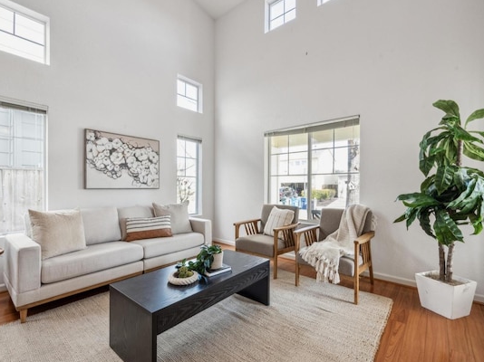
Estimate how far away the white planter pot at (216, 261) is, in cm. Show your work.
Edge pixels: (222, 251), (210, 269)
Physical span ~ 17.7 cm
Span in pixels = sqrt((222 - 210)**2 + (269 - 251)**2) = 22 px
Focal length ~ 250 px
Depth = focal length * physical span / span in pixels = 250 * 17.7 / 22 = 201.1 cm
